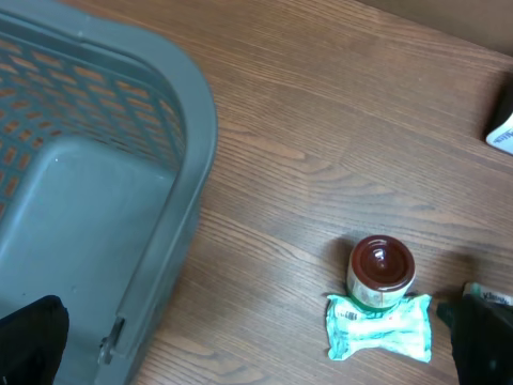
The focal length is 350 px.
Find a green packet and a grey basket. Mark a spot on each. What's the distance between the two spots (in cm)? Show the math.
Green packet: pixel (393, 329), depth ≈ 40.9 cm
Grey basket: pixel (61, 122), depth ≈ 41.5 cm
Offset across the image ≈ 46.7 cm
Depth offset = 41.5 − 40.9 = 0.6 cm
Distance = √(offset across the image² + depth offset²) = √(46.7² + 0.6²) = 46.7 cm
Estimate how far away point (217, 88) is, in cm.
49.9
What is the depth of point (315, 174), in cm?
47.4
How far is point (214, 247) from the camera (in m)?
0.46
